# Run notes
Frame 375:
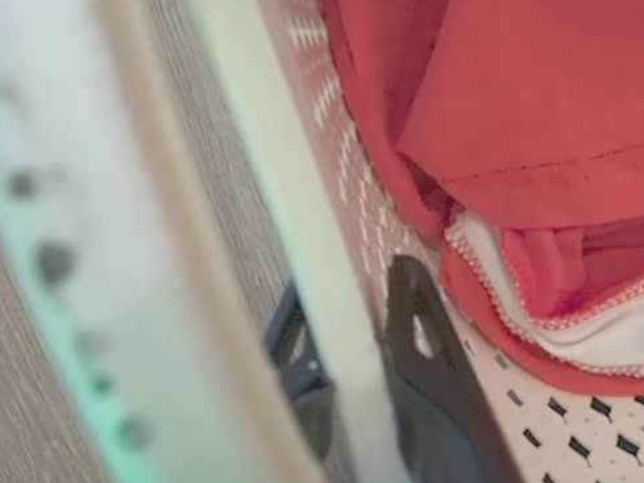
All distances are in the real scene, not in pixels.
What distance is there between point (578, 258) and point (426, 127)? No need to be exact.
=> 0.06 m
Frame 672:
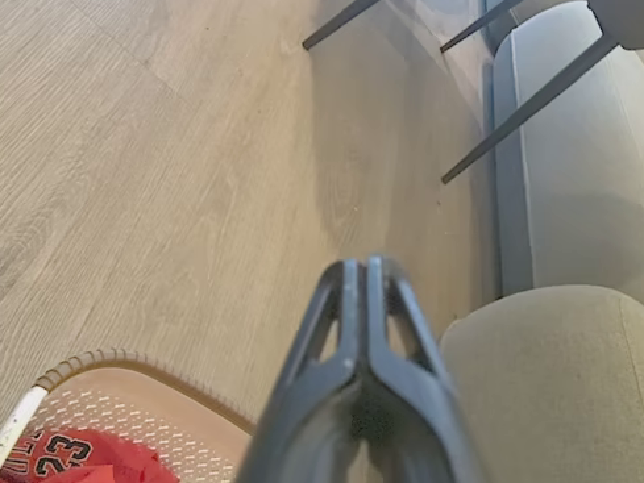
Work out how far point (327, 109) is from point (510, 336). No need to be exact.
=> 0.50 m
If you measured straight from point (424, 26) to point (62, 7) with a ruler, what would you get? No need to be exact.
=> 0.98 m
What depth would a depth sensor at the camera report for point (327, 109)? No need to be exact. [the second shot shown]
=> 1.04 m
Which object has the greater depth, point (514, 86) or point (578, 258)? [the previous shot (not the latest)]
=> point (578, 258)
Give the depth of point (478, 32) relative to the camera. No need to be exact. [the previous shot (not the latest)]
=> 0.13 m
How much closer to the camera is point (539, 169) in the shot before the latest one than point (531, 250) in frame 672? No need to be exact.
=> 1.01 m
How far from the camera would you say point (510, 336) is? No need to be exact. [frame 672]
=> 0.71 m
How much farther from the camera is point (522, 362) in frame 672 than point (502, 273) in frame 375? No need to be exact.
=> 0.51 m
